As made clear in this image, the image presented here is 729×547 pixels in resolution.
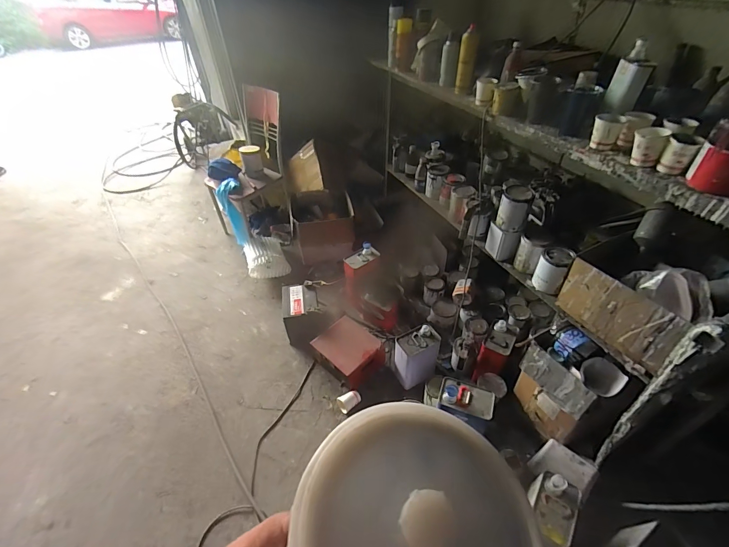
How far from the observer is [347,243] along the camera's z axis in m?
2.04

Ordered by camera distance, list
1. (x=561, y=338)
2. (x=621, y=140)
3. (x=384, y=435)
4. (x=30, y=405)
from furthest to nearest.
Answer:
(x=30, y=405)
(x=561, y=338)
(x=621, y=140)
(x=384, y=435)

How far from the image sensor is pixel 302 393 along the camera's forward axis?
1.53m

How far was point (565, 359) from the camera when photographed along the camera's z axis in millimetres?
1114

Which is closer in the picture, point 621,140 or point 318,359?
point 621,140

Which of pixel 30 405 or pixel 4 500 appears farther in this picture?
pixel 30 405

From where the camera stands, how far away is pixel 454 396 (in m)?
1.19

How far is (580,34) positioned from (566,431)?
143.1 centimetres

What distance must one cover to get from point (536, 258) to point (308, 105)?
1977 mm

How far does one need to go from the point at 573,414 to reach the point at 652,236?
599mm

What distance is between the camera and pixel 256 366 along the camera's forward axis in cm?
164.3

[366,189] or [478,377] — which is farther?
[366,189]

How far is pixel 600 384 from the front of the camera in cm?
105.0

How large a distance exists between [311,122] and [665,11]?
6.455ft

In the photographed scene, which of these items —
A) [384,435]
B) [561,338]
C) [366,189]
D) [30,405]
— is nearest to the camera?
[384,435]

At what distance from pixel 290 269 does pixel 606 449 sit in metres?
1.63

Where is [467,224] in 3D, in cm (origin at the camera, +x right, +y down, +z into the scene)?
(40.2, -19.0, 136.4)

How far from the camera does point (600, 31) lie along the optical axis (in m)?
1.23

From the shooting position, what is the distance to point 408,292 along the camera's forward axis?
189.1 centimetres

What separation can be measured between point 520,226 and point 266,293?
1365 mm

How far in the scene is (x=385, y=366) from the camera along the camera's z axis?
63.05 inches

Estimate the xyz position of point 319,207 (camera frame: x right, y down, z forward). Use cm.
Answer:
(-26.9, -39.7, 209.7)

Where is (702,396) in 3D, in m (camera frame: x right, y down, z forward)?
(0.939, 0.342, 0.972)
